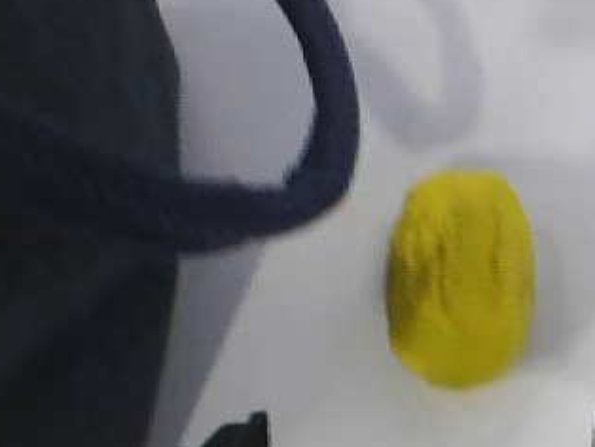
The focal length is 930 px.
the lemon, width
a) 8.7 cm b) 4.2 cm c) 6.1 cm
b
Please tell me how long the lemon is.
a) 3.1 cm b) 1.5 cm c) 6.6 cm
c
